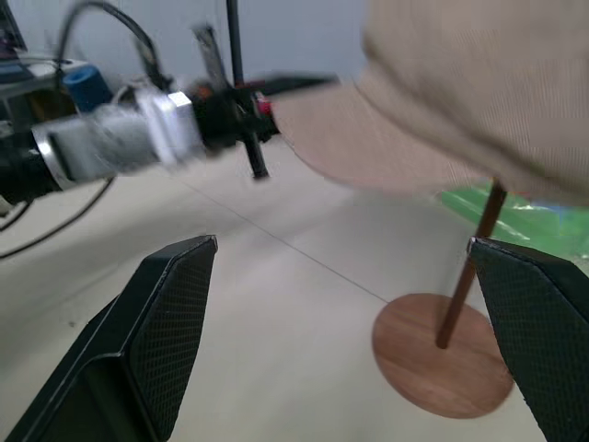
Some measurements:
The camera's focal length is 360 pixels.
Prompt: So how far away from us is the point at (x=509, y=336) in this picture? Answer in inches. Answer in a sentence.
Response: It's about 3.3 inches away.

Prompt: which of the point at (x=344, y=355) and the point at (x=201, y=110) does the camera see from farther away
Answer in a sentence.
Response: The more distant is the point at (x=344, y=355).

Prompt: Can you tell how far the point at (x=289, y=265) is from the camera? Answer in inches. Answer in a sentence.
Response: The point at (x=289, y=265) sits about 16.9 inches away.

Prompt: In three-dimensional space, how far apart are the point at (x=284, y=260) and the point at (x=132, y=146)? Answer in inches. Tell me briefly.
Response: Around 8.7 inches, point to point.

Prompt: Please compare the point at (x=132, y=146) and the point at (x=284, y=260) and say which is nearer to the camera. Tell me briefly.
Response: Looks like the point at (x=132, y=146).

